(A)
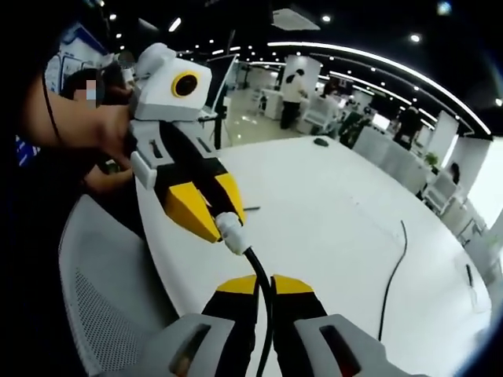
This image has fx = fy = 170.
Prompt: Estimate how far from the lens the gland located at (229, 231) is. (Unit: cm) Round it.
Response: 11

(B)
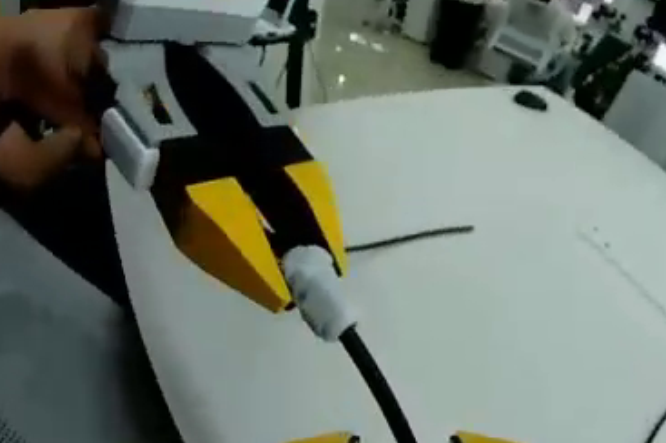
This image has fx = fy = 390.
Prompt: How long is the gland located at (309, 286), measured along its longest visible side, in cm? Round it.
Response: 3

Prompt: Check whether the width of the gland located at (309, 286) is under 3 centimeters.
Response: Yep

